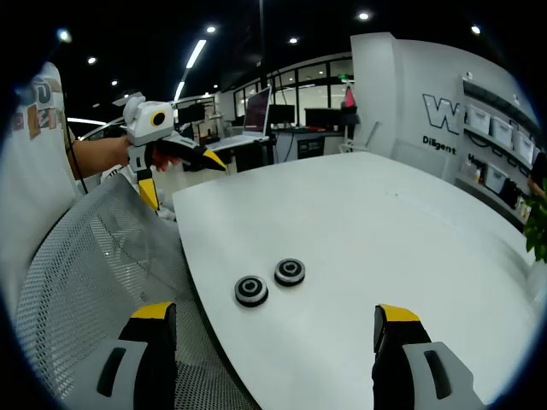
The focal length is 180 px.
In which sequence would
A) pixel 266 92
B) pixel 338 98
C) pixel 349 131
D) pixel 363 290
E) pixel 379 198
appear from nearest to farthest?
pixel 363 290 → pixel 379 198 → pixel 266 92 → pixel 349 131 → pixel 338 98

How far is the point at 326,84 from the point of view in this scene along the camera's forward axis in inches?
110.51

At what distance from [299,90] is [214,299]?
174.27 inches

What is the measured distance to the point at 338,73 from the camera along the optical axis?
2.488 meters

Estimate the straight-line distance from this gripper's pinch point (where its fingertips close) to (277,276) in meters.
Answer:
0.115

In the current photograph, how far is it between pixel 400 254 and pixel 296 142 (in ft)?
6.586

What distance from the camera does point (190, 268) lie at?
0.261 meters

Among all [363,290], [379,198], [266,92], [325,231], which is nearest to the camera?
[363,290]

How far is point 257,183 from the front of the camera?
1.810 ft

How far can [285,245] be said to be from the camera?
307mm

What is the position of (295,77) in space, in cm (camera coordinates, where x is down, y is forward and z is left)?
(-324.3, 328.6, -45.2)

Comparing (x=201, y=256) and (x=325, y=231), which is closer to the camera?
(x=201, y=256)

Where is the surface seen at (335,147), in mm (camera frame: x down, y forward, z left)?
(-942, 2247, -812)

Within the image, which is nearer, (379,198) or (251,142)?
(379,198)

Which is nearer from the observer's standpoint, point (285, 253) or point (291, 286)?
point (291, 286)

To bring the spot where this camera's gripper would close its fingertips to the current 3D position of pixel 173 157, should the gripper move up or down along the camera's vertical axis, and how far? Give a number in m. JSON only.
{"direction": "up", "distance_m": 0.166}

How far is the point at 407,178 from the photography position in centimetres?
63.2

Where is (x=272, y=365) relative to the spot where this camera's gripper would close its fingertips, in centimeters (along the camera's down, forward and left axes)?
(9.4, 1.7, 0.8)

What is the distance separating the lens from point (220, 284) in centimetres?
23.8

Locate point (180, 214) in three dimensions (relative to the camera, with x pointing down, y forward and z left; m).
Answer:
(-0.004, 0.410, 0.238)

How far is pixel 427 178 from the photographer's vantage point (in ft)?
2.189

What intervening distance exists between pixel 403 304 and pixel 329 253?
5.92 inches

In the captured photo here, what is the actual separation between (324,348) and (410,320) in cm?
12.6

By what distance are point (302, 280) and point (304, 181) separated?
1.249 feet

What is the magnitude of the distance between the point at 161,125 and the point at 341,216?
392 mm

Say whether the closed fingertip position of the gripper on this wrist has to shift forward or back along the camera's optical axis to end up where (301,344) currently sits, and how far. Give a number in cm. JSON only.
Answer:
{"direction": "forward", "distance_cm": 3.7}

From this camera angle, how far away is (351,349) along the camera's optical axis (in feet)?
0.488
